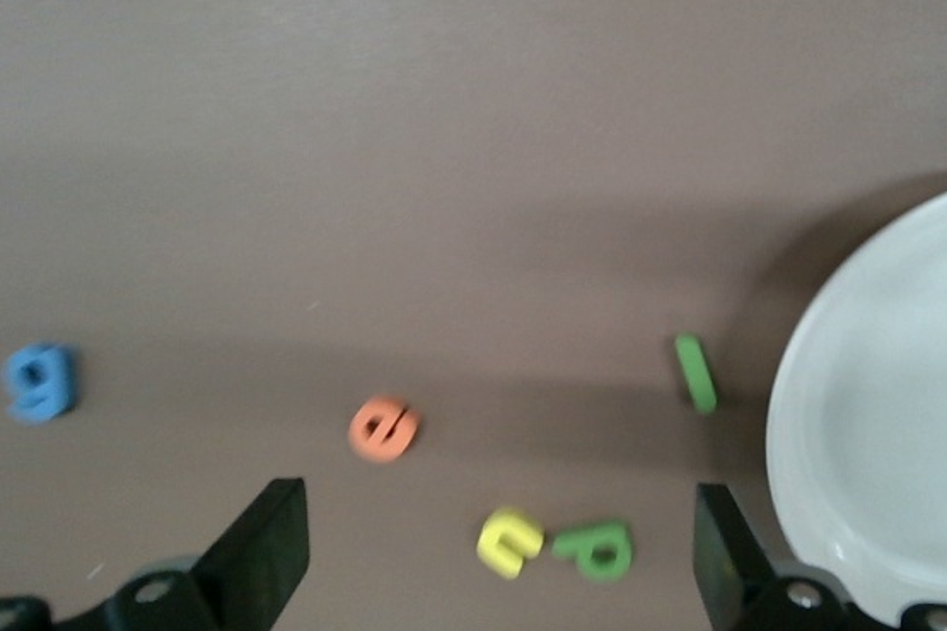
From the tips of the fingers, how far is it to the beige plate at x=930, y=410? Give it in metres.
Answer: 0.195 metres
